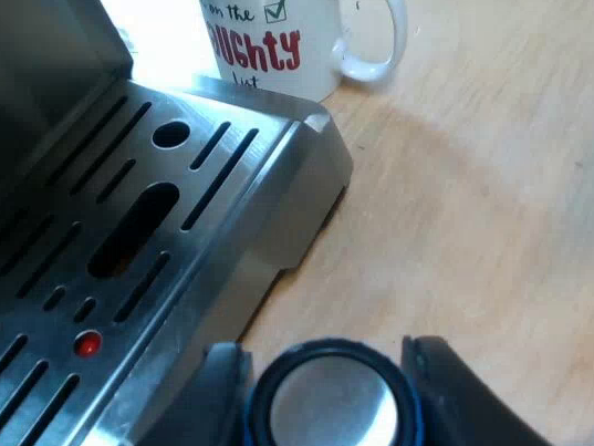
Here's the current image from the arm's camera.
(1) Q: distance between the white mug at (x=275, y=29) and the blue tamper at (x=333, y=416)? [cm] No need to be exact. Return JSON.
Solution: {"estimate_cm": 31}
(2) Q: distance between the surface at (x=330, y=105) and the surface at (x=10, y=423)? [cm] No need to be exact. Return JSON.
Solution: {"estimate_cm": 26}
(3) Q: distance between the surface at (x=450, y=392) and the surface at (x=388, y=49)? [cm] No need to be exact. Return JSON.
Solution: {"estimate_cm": 38}
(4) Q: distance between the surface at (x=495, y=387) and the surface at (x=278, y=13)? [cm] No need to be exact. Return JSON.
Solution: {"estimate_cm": 22}
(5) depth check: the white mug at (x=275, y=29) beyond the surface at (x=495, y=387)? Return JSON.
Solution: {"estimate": true}
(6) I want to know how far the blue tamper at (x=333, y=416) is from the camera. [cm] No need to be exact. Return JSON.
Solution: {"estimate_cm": 10}
